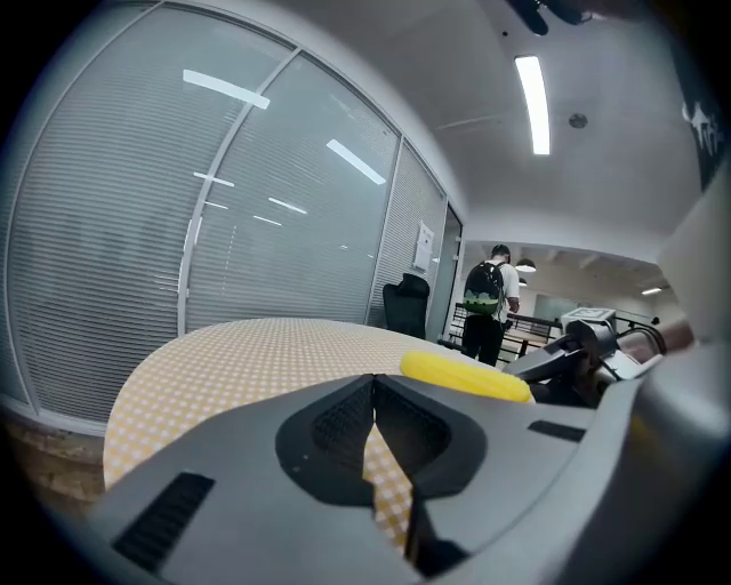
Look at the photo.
Is point 467,239 farther from the camera than point 368,171, or is it the other way around?
Options: point 467,239 | point 368,171
point 467,239
Estimate the camera's range to point 522,253.
Options: 200 cm | 133 cm
200 cm
Tell me the distance from the viewpoint to point 438,190.
Options: 77 cm | 53 cm | 112 cm | 164 cm
164 cm
How far from the camera would you say point 250,301 is?
Options: 38 cm | 120 cm | 68 cm
68 cm
